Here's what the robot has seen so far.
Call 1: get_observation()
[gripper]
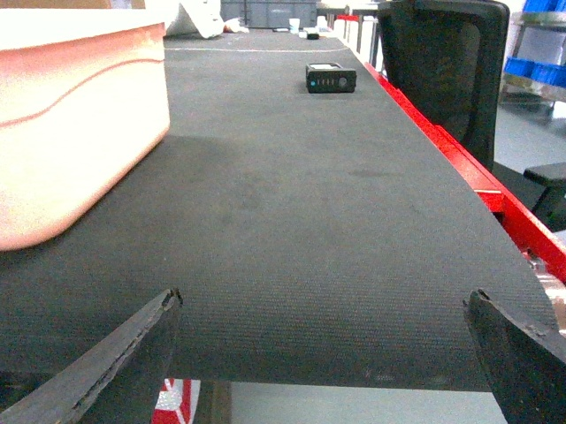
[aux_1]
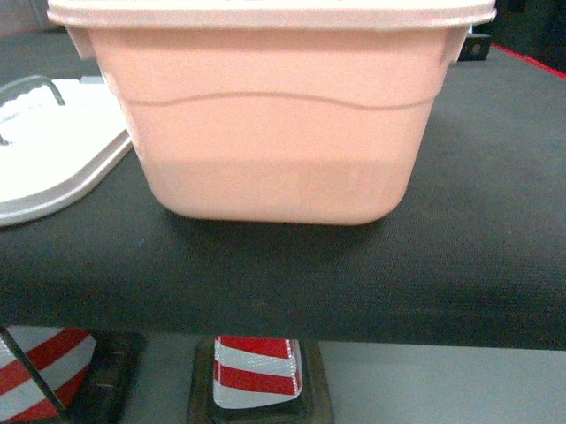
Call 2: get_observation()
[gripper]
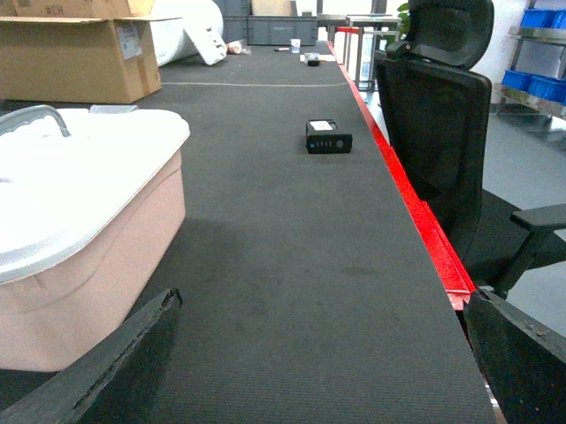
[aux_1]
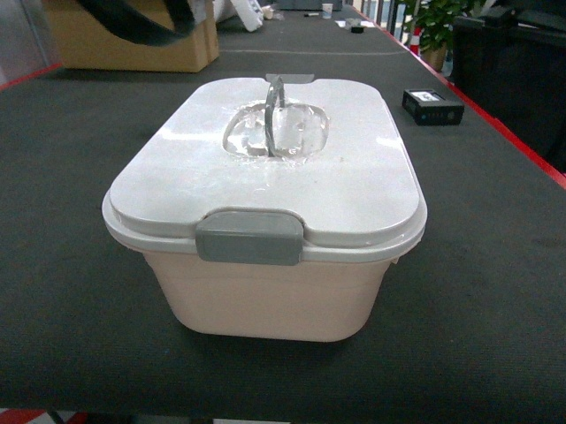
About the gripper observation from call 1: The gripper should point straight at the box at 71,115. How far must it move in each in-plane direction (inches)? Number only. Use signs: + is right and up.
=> [-6.7, 0.3]
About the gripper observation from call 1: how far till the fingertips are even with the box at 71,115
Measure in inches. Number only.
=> 7.1
